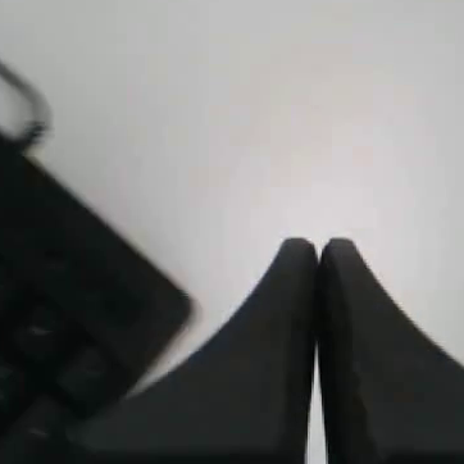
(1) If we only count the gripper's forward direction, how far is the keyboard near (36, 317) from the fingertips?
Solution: 2.6 in
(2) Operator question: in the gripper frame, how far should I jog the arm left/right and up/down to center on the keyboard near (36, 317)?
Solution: left by 3.4 in and down by 1.8 in
